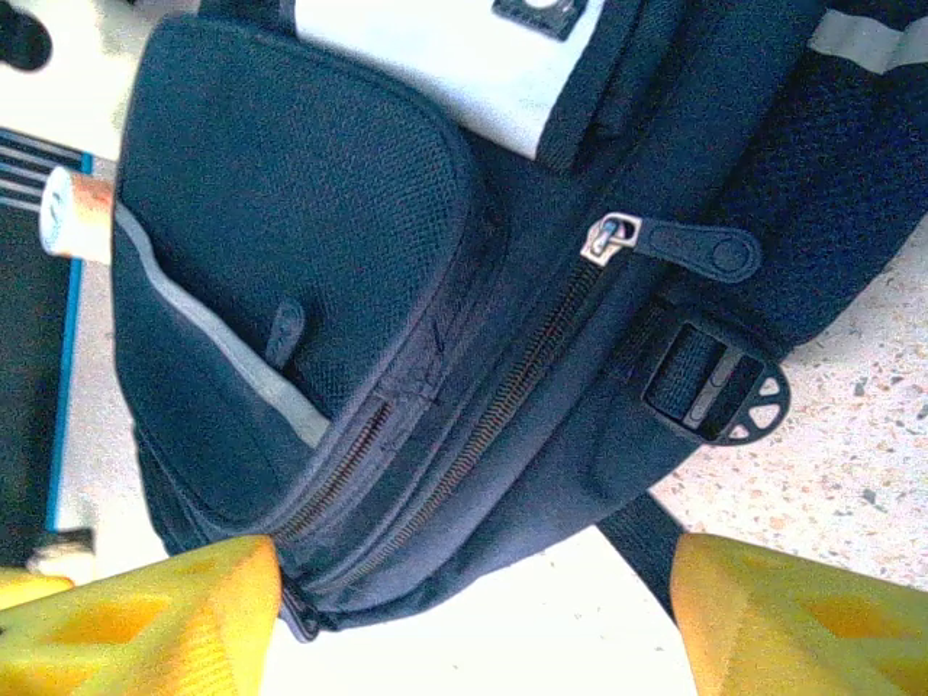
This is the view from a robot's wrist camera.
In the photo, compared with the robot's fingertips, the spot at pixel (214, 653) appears lower.
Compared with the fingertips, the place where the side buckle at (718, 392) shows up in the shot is higher.
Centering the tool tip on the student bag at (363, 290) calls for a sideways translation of 1.2 in left.
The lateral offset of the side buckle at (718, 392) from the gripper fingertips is 2.6 in right.
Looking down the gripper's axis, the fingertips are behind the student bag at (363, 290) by 3.3 in.
